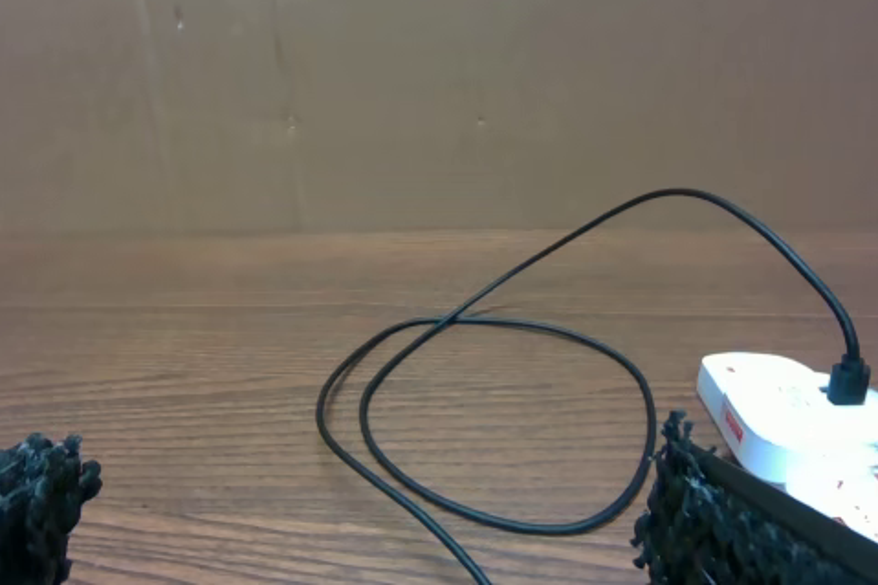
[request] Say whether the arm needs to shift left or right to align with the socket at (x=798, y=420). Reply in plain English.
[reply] With respect to the fingers, the socket at (x=798, y=420) is located on the right.
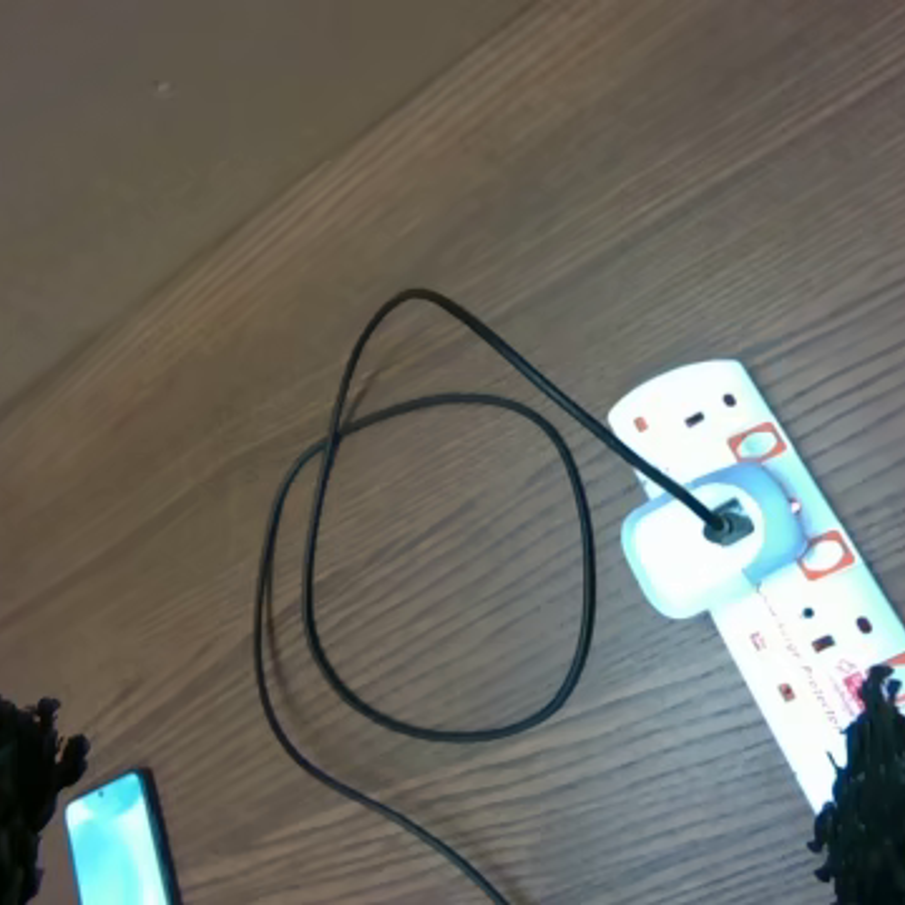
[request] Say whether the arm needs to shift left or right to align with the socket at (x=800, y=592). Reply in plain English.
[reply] With respect to the fingers, the socket at (x=800, y=592) is located on the right.
